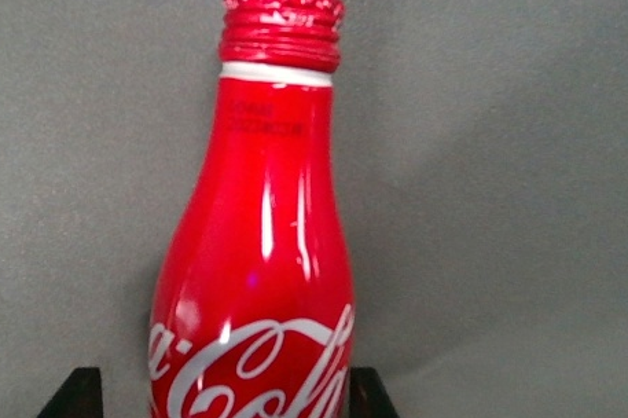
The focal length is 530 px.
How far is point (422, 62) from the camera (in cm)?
14.7
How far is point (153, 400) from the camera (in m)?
0.129
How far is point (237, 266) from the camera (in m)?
0.113
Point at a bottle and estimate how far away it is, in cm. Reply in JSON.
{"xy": [250, 341], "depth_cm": 11.1}
